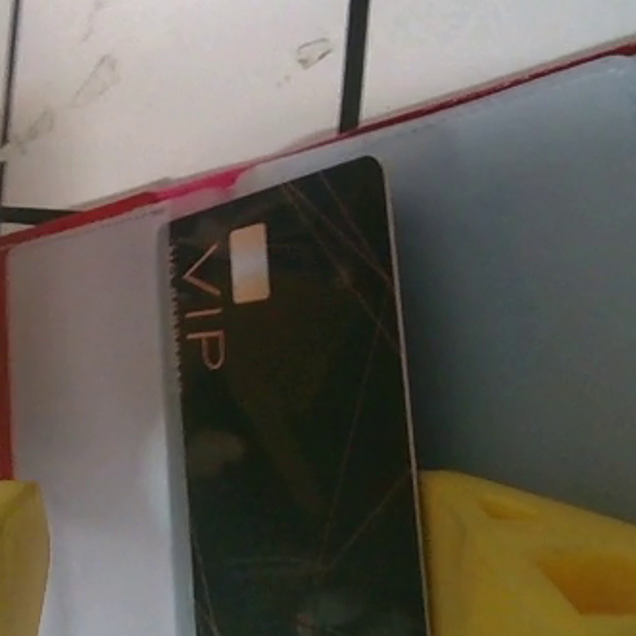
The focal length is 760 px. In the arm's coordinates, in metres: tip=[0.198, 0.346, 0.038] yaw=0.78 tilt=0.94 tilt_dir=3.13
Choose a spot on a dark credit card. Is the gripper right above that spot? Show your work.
Dark credit card: at (296, 442)
Spot straight below the gripper: (279, 506)
Error right in the image ≈ 0.003 m
Error up in the image ≈ 0.009 m
Image right, in the arm's axes = (cos(yaw), sin(yaw)) = (cos(0.78), sin(0.78)) = (0.711, 0.703)
Image up, in the arm's axes = (-sin(yaw), cos(yaw)) = (-0.703, 0.711)
Move = error right × image right + error up × image up = 0.003 × (0.711, 0.703) + 0.009 × (-0.703, 0.711) = (-0.004, 0.009) m
Target = tip + move = (0.198, 0.346) + (-0.004, 0.009) = (0.194, 0.355) m
Length of the move = √((-0.004)² + 0.009²) = 0.010 m
Lined up (within 0.02 m)? 0.010 < 0.02, so yes
